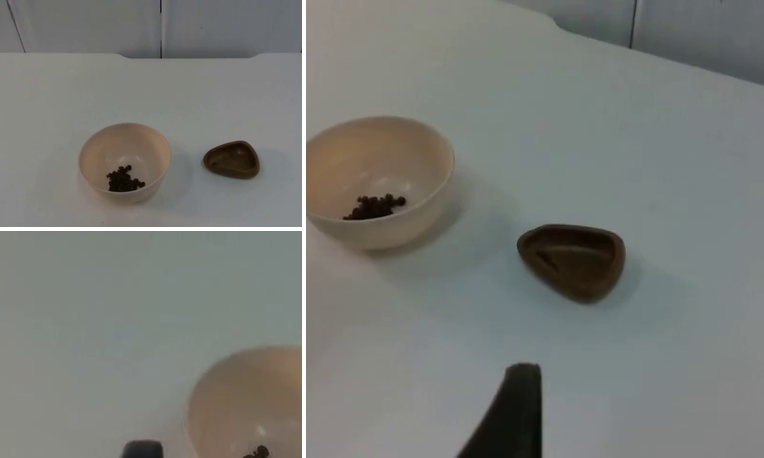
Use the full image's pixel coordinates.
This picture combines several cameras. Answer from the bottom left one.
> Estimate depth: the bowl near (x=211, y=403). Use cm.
51.8 cm
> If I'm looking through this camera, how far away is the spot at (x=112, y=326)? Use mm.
647 mm
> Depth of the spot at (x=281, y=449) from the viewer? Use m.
0.538 m
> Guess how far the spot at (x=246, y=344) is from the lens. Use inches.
24.7 in
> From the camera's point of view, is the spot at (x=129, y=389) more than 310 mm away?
Yes
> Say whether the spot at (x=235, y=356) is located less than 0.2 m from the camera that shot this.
No
